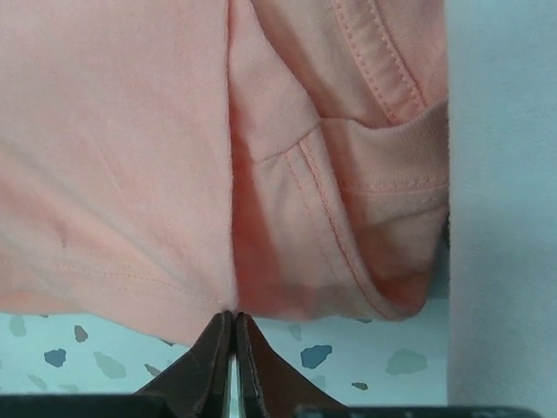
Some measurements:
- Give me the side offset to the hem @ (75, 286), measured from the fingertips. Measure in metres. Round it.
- 0.07 metres to the left
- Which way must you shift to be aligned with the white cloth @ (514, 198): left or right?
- Right
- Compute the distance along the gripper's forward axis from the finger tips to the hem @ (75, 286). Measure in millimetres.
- 29 millimetres
